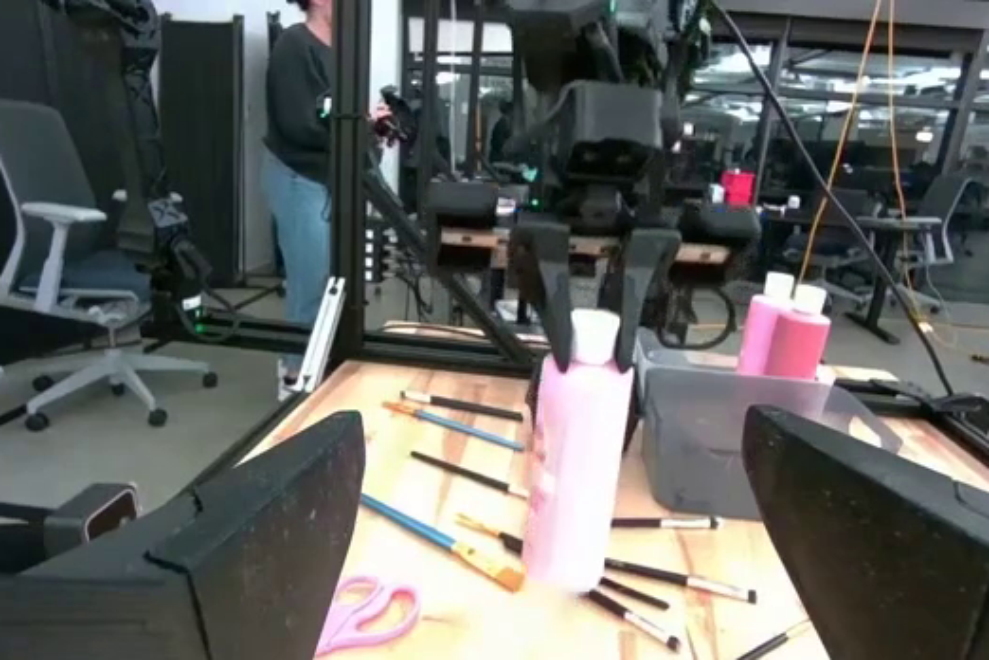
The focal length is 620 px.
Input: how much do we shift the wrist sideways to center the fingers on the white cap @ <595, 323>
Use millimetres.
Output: 31 mm to the right, more or less.
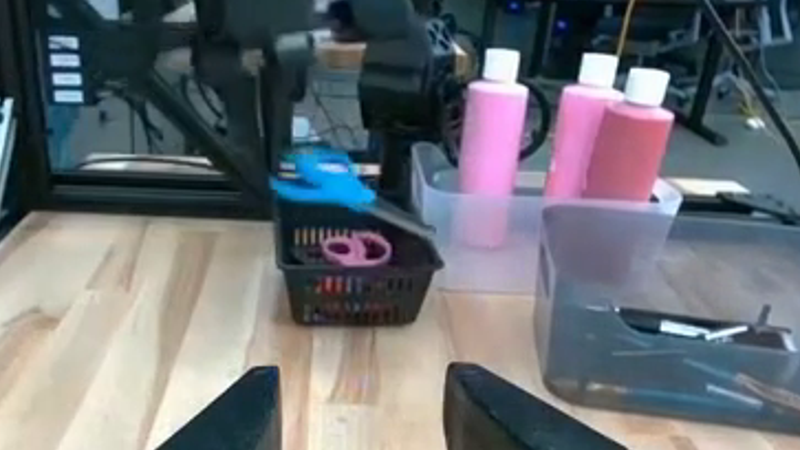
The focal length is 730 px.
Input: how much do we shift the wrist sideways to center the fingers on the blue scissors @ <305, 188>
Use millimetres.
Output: 14 mm to the left, more or less.
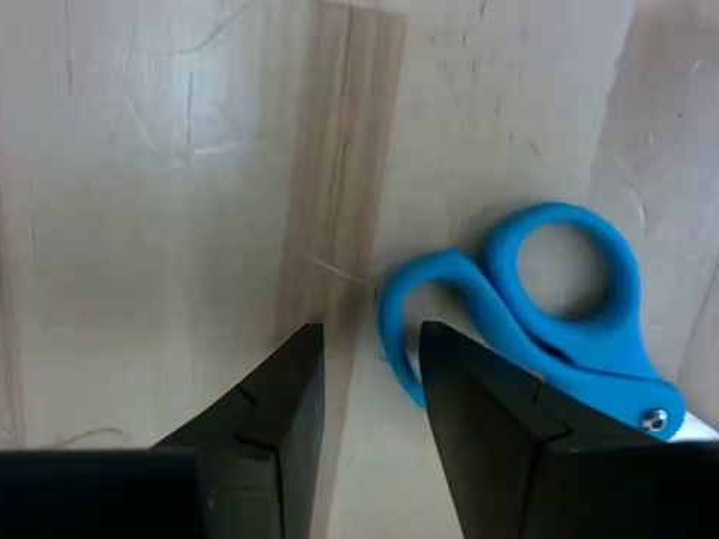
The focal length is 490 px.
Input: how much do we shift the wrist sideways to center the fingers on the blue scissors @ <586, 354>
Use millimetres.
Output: 48 mm to the right, more or less.
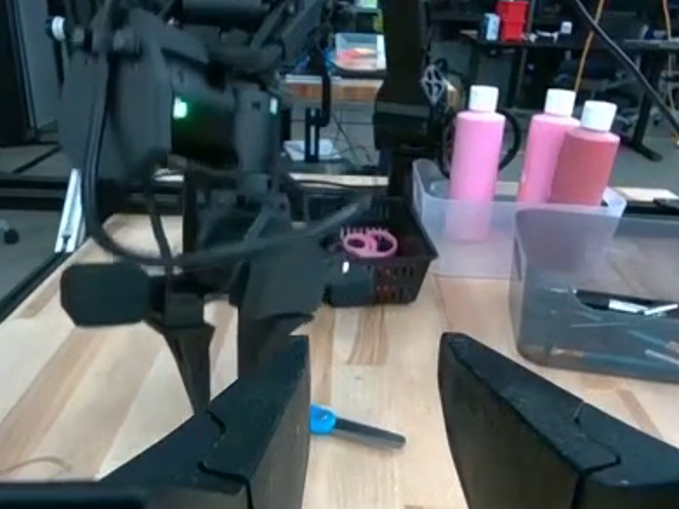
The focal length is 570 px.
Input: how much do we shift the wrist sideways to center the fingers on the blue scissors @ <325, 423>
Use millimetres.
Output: 15 mm to the left, more or less.
